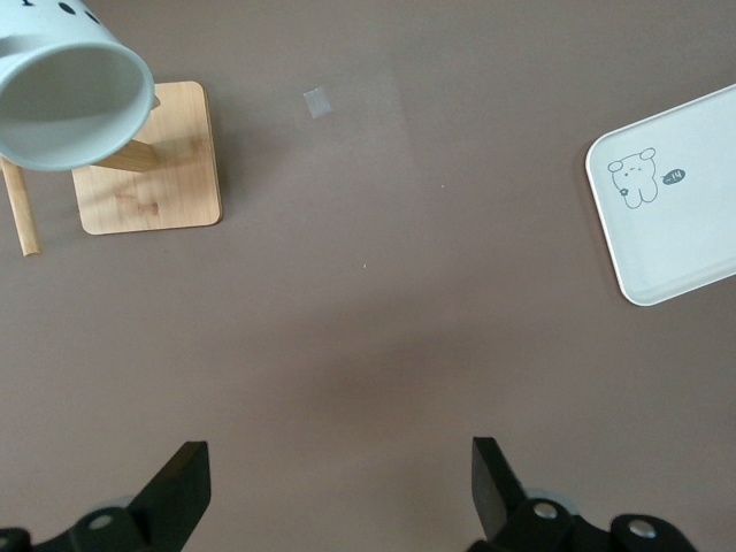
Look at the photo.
the small pale scrap offset above or below gripper aim (wrist camera) (centimetres; use signs: + is up): 23.9
the small pale scrap left/right of gripper: left
jaw tip to the white cup distance (centimetres): 23.4
camera range to the small pale scrap (centimetres): 50.5
